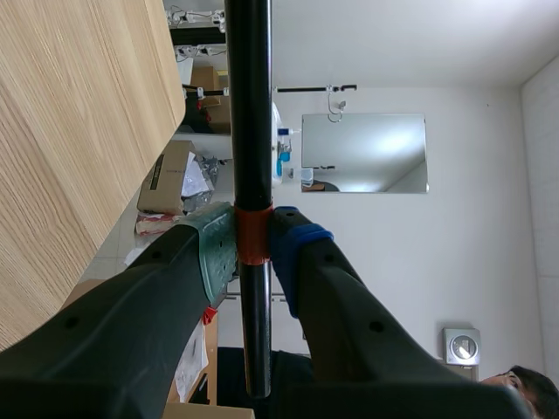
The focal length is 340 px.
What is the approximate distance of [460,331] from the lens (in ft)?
7.261

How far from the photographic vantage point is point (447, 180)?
7.848 ft

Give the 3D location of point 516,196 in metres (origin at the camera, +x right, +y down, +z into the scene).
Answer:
(1.587, -0.072, 2.313)

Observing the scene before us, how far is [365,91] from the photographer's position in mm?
2553

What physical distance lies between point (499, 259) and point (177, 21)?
242.9 centimetres

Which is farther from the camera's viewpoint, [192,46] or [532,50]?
[532,50]

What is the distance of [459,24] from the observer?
187.0 cm

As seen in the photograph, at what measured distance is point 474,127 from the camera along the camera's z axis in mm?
2421

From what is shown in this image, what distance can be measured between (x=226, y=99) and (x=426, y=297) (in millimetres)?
1924

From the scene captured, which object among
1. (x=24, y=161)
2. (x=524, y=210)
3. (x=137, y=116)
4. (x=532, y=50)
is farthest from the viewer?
(x=524, y=210)

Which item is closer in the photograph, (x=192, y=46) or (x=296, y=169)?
(x=192, y=46)

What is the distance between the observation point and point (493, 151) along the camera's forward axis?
2379 millimetres

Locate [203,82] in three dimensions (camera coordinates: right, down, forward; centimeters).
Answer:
(-53.2, -82.1, 223.3)

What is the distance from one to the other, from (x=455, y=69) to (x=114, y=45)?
7.853ft

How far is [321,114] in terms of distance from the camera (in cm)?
257.0

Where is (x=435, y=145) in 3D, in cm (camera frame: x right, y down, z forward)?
(107.9, -44.5, 243.7)

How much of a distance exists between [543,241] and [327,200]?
141.9 cm

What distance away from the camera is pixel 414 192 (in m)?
2.411

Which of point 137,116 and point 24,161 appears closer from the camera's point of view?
point 24,161

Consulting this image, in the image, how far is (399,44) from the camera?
2.055 metres

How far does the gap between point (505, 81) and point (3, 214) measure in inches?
114.41

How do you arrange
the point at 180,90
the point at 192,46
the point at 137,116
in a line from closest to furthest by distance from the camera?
the point at 137,116
the point at 180,90
the point at 192,46

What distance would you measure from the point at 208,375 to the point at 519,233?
7.466ft
